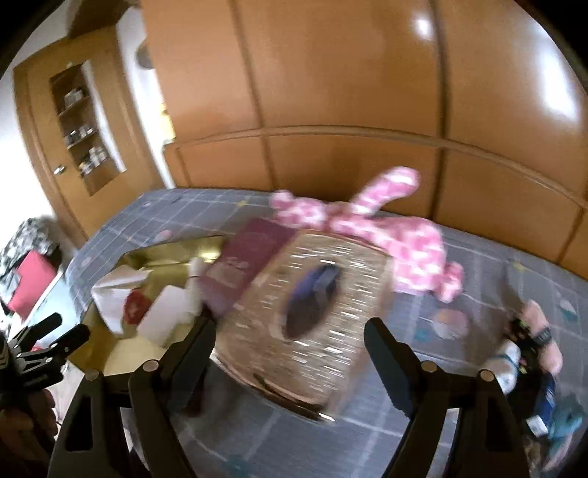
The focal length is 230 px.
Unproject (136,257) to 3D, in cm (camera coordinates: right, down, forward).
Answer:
(-34.0, 0.2, 42.2)

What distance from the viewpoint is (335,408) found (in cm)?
12.2

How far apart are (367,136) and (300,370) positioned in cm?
40.2

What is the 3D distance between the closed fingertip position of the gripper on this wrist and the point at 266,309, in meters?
0.053

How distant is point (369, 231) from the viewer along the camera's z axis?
8.77 inches

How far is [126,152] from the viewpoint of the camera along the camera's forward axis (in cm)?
141.0

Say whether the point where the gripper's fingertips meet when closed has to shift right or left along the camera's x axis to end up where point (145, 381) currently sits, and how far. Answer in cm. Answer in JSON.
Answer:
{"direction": "left", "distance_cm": 5.2}

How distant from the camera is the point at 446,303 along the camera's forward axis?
0.843 feet

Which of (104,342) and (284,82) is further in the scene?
(284,82)

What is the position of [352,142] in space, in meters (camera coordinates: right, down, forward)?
(0.123, -0.223, 0.389)

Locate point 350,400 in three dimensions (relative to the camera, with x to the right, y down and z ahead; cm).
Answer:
(6.5, 15.3, 19.9)

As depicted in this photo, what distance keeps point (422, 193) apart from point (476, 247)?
150 mm

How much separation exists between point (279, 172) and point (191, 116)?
338mm

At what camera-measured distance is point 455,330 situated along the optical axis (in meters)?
0.226

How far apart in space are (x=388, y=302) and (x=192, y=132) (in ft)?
2.279

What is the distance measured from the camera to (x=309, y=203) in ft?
0.963

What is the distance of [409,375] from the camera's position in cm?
6.5

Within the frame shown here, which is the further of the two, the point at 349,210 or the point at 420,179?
the point at 420,179

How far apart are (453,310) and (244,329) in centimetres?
27.4

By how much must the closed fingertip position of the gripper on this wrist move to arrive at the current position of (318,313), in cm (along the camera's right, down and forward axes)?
(2.2, 0.8, 4.4)

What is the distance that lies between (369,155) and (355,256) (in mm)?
284

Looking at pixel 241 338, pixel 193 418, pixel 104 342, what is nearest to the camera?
pixel 241 338

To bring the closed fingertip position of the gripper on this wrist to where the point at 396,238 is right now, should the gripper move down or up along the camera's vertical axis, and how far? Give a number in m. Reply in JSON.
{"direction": "up", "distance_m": 0.055}

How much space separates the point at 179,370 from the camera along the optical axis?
70mm

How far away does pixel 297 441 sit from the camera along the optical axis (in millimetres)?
174

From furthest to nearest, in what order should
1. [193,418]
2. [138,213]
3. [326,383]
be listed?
[138,213], [193,418], [326,383]

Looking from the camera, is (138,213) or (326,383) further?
(138,213)
